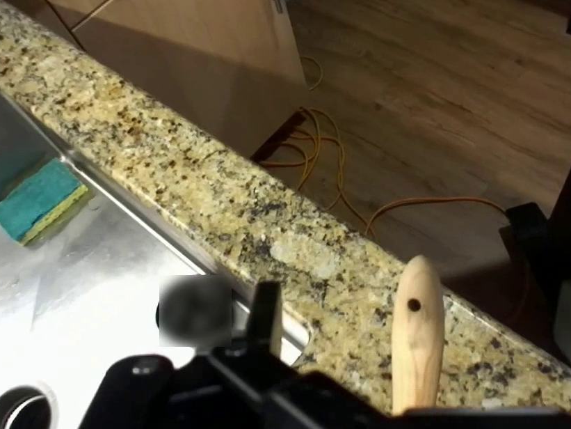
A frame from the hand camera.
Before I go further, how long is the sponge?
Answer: It's 111 millimeters long.
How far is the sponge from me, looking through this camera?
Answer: Estimated at 686 millimeters.
